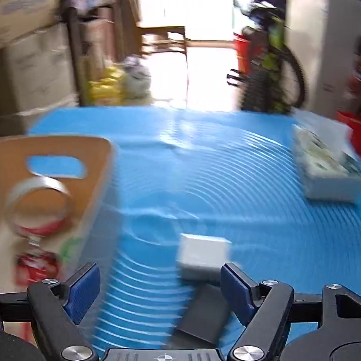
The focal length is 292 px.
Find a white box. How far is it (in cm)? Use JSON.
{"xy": [203, 254], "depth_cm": 29.2}
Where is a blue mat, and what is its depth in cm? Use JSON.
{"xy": [244, 178], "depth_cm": 42.5}
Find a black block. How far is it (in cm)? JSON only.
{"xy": [203, 314], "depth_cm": 24.9}
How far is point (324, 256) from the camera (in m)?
0.311
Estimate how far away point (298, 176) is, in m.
0.423
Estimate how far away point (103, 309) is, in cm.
28.2
